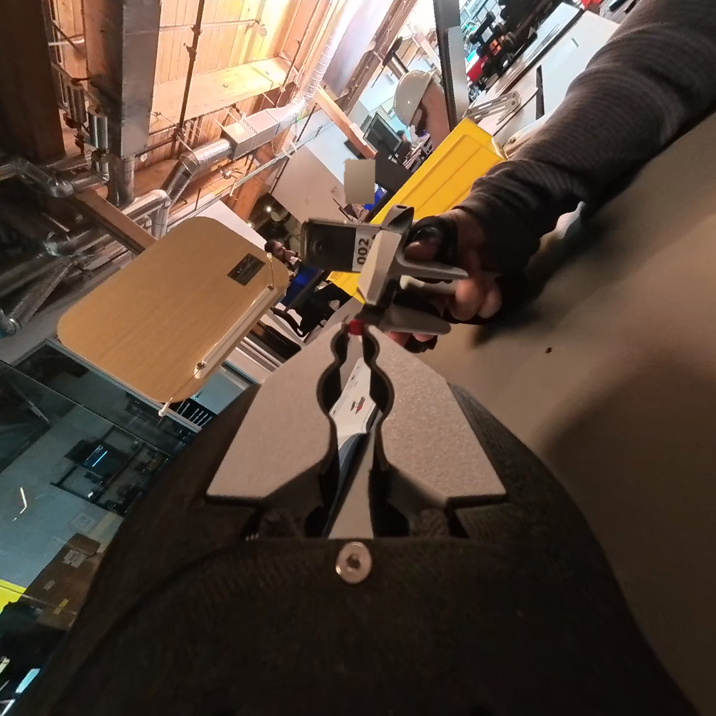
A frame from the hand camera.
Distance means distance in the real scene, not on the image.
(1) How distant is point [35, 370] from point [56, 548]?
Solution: I get 2.20 m.
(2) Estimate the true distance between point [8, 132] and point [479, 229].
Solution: approx 3.70 m
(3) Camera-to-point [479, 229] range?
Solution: Maybe 0.23 m.
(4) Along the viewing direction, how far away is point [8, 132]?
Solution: Roughly 2.23 m from the viewpoint.
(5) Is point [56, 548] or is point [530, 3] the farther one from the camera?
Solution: Point [56, 548] sits farther back.
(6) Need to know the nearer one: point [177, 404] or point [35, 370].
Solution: Point [35, 370] is closer to the camera.
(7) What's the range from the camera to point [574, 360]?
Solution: 0.16 m, roughly.
